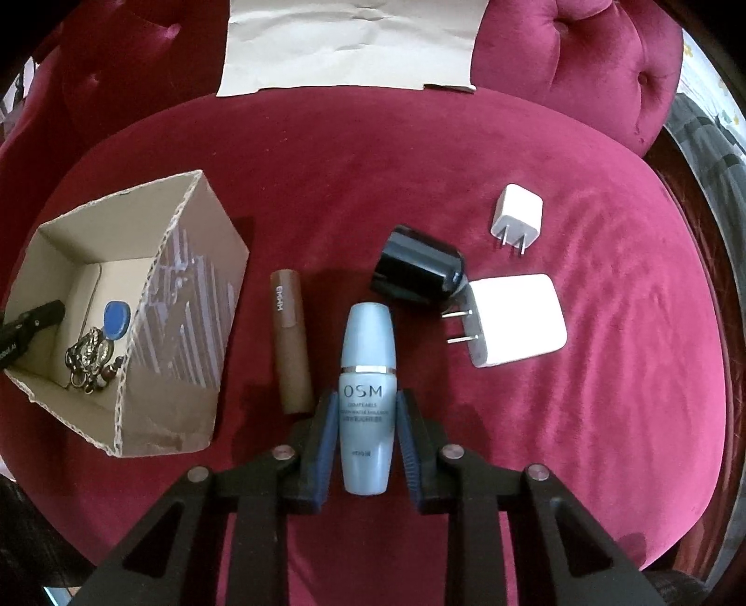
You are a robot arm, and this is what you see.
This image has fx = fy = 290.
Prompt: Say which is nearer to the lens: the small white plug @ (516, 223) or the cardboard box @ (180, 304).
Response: The cardboard box.

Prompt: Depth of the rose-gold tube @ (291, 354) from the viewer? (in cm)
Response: 13.2 centimeters.

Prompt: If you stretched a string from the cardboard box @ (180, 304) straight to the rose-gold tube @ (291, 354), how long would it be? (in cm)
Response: 5.7 centimeters.

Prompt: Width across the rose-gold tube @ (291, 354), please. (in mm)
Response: 15 millimeters.

